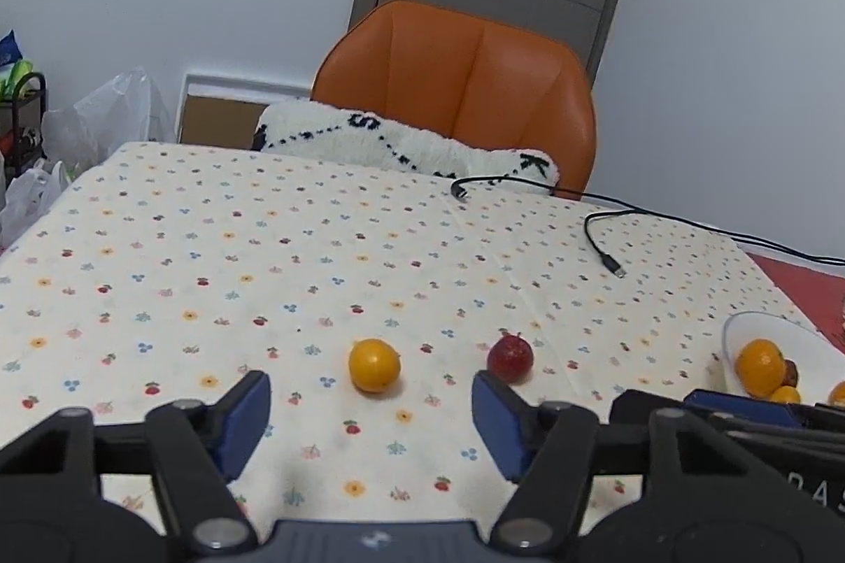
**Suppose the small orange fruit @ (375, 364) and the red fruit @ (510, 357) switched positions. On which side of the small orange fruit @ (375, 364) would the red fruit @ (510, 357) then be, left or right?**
Left.

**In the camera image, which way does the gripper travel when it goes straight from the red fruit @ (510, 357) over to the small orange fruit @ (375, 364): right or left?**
Left.

